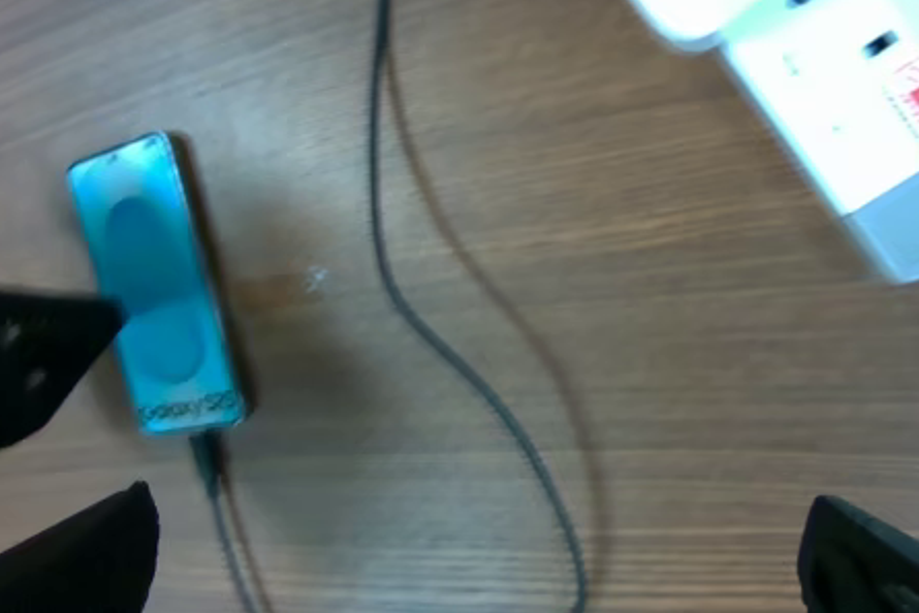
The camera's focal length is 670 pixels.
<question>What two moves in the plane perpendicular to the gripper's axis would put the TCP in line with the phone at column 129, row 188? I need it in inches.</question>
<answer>left: 6.7, down: 0.9</answer>
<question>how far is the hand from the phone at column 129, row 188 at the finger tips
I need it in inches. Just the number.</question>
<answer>11.6</answer>
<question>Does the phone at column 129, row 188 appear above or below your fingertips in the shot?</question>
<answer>above</answer>
